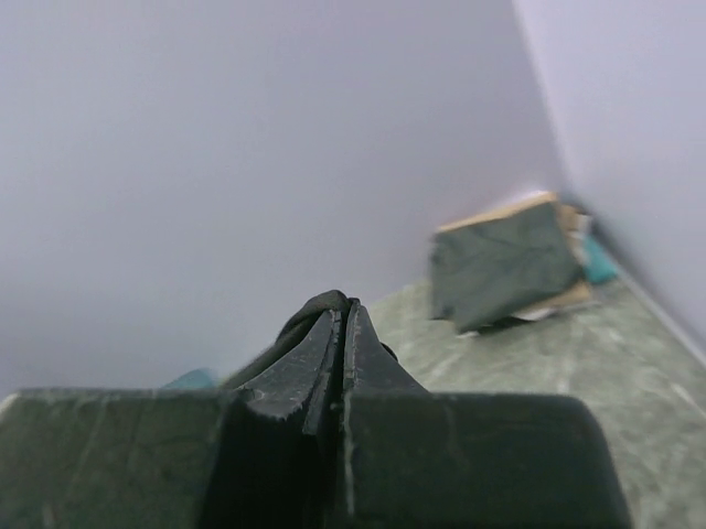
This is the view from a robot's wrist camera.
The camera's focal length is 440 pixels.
From where the picture was taken, point (330, 173) is about 29 inches away.
From where the picture was taken, point (106, 177) is about 28 inches away.
From where the picture was taken, point (355, 139) is about 28 inches away.
From where the picture was taken, point (68, 386) is about 39 inches away.
From where the picture was taken, point (434, 157) is about 29 inches away.
From where the picture was taken, point (662, 280) is about 24 inches away.
